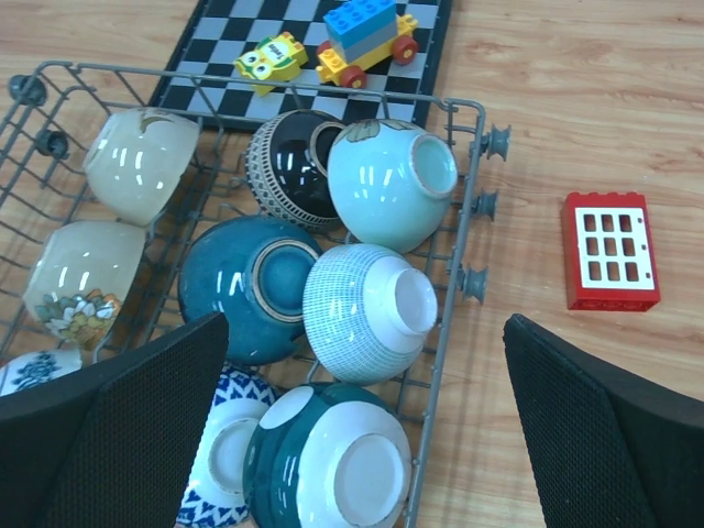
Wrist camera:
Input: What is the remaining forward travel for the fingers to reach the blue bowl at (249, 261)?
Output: 13.1 cm.
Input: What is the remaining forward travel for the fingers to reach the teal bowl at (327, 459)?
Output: 0.9 cm.
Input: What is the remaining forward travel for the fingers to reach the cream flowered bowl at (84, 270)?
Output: 14.7 cm.
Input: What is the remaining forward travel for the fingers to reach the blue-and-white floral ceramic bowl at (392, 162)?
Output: 20.8 cm.
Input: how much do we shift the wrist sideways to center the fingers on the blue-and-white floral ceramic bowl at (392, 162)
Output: Right: 1.2 cm.
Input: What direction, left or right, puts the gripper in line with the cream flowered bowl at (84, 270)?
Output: Left.
